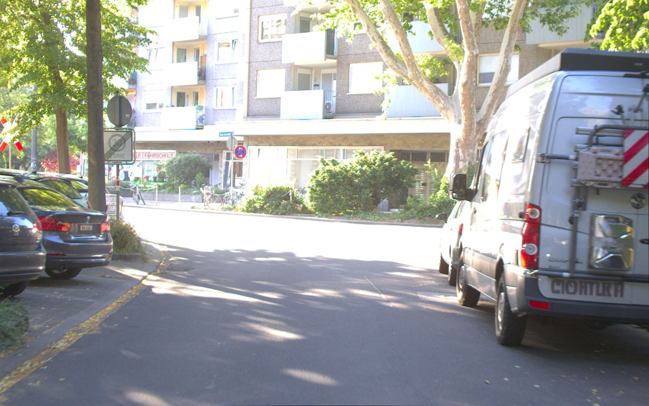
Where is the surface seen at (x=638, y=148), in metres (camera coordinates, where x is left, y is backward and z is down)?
(-2.67, -9.77, -0.42)

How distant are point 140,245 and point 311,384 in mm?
12238

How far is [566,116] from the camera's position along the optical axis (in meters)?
10.2

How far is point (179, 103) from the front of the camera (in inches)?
2923

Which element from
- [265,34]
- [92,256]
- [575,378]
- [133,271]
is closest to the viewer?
[575,378]

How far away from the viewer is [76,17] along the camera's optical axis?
3523cm

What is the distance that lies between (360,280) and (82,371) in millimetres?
9275

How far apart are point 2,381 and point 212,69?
65.5m

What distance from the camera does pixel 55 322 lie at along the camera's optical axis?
476 inches

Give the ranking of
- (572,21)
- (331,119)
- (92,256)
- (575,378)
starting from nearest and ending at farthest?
1. (575,378)
2. (92,256)
3. (572,21)
4. (331,119)

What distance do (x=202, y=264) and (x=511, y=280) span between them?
10091 millimetres

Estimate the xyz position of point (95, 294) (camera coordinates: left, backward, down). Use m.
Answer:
(2.92, -14.85, 1.22)

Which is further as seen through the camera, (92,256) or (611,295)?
(92,256)

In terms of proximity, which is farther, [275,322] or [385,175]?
[385,175]

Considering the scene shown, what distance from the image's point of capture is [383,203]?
43.7 metres

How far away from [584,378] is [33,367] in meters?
4.54

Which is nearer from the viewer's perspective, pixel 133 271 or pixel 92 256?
pixel 92 256

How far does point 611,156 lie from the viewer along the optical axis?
9.86 metres

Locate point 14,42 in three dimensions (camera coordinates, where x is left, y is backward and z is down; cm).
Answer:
(987, -3715, -498)

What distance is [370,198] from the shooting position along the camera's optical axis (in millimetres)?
42188

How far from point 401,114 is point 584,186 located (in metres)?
41.3

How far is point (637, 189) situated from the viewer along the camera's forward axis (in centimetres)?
973

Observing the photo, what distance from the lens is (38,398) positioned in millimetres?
8106
